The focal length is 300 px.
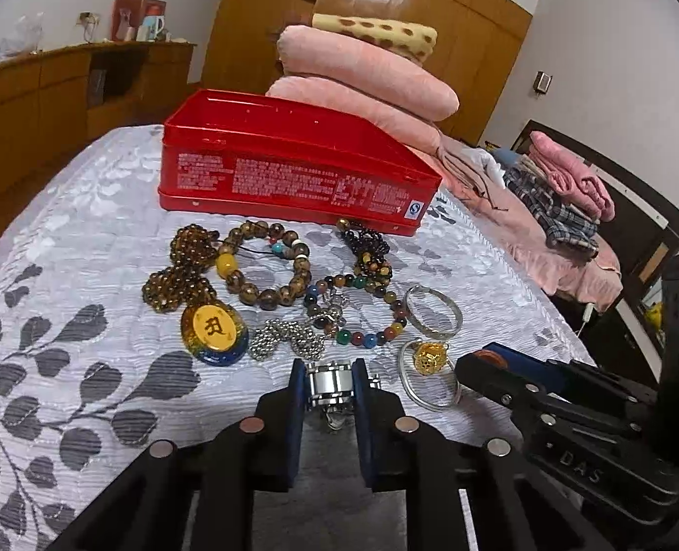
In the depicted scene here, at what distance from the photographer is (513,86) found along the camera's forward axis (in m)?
2.511

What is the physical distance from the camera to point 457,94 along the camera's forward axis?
2.815 meters

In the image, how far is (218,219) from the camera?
0.718 feet

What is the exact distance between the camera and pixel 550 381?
137 millimetres

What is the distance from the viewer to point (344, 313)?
186 mm

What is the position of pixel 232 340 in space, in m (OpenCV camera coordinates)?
(-0.051, 0.031, 0.136)

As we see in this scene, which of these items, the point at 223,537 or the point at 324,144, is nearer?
the point at 223,537

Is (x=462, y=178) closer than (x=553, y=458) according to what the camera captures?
No

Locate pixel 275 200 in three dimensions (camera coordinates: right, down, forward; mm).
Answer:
(-50, -60, 231)

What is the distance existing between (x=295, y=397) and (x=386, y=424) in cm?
3.0

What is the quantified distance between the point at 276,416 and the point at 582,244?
1.256m

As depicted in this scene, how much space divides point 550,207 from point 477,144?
2.737 m

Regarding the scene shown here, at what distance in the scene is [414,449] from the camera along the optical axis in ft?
0.218

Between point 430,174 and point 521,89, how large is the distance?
3.426m

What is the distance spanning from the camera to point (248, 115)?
0.366 metres

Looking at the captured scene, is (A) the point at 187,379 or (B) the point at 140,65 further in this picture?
(B) the point at 140,65

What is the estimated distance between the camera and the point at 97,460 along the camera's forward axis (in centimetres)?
7.2

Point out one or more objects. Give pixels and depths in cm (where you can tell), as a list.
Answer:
- glossy red metal tin (299, 172): 22.1 cm
- silver steel watch band (331, 384)
